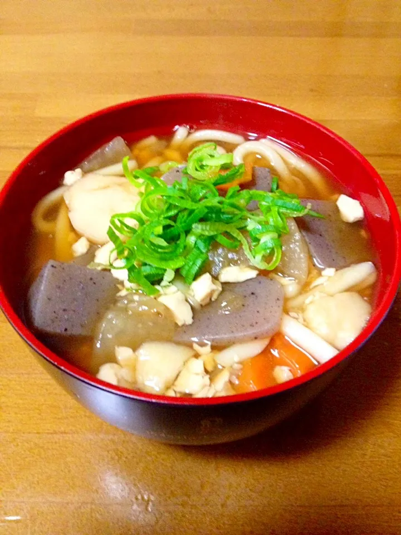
which nearer the thick white noodle at [298, 164] vs the carrot piece at [268, 361]: The carrot piece
the chopped scallion garnish length estimate: 64 millimeters
the thick white noodle at [298, 164]_width: 4 millimeters
length (the gray konjac piece at [237, 314]): 34 millimeters
